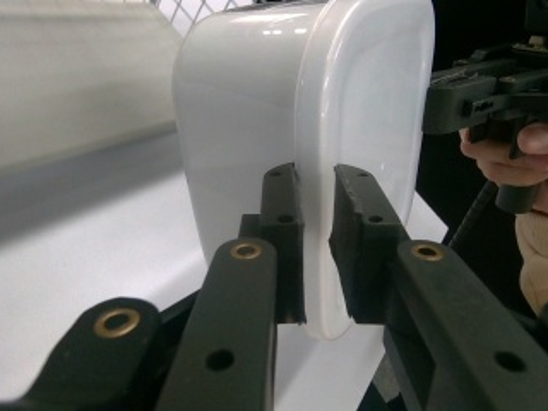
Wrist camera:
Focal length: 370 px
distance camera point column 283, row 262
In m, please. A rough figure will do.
Approx. 0.08 m
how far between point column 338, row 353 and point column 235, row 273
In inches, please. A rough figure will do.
Approx. 11 in
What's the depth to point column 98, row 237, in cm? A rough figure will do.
Approx. 26 cm
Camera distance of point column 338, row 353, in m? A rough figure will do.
Approx. 0.32 m
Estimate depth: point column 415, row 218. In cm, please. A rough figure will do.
Approx. 53 cm
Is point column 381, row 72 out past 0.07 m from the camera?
Yes
